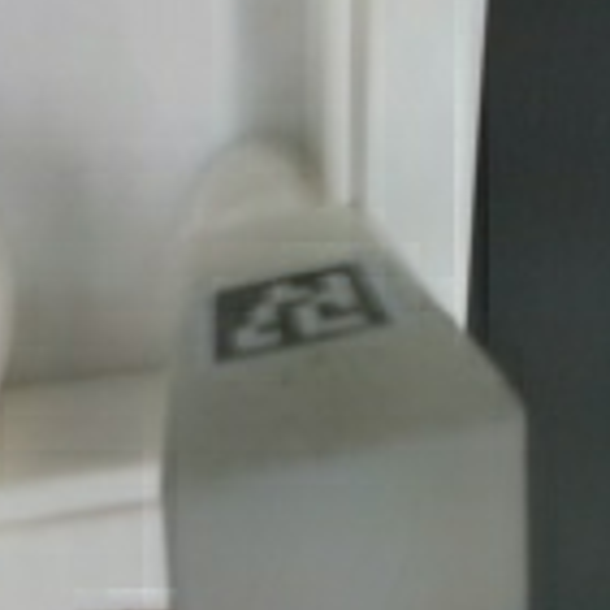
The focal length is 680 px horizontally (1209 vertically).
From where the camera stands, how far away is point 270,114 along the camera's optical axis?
0.147m

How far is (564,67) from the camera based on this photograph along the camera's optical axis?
0.157 meters

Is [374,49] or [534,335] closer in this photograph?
[374,49]

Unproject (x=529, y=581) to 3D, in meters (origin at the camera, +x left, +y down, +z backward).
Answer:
(-0.060, 0.042, -0.185)

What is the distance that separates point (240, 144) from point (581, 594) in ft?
0.385

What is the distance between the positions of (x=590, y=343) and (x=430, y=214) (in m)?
0.067

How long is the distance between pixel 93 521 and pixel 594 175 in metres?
0.121

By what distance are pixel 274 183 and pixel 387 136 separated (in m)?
0.024

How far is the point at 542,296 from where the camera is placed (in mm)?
168

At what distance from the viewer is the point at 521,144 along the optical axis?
15.9cm

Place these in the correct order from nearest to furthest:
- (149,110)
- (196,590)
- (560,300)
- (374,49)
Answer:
(196,590) → (374,49) → (149,110) → (560,300)

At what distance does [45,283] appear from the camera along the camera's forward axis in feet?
0.480

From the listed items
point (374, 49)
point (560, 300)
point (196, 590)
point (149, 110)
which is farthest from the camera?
point (560, 300)

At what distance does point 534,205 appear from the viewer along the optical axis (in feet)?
0.534

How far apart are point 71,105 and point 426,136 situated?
0.072 metres

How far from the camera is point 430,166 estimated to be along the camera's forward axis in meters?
0.126

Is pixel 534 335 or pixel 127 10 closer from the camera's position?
pixel 127 10

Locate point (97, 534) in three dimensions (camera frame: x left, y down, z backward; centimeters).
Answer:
(4.0, 2.5, -13.1)

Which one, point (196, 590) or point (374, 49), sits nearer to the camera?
point (196, 590)

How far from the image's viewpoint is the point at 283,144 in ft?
0.487

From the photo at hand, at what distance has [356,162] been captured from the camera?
0.124 m

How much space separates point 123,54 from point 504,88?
0.084 m

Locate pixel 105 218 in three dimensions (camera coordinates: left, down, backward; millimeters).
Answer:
(43, -10, -146)
